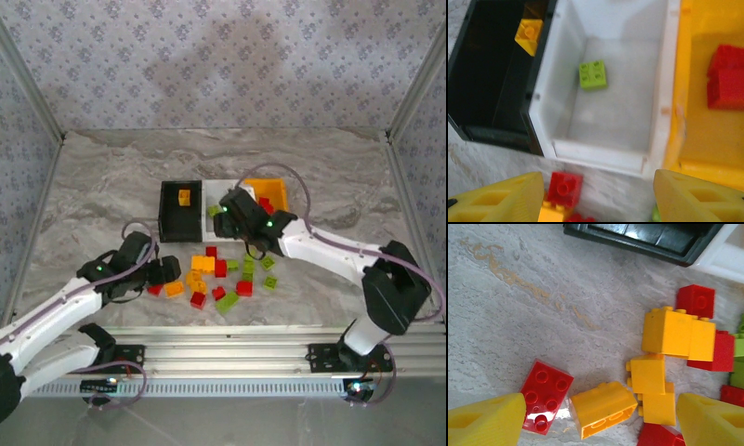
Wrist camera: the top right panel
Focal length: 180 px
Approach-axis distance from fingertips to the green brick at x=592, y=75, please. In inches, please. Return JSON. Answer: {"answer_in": 5.9}
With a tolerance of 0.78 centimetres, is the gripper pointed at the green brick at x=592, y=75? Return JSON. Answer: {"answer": false}
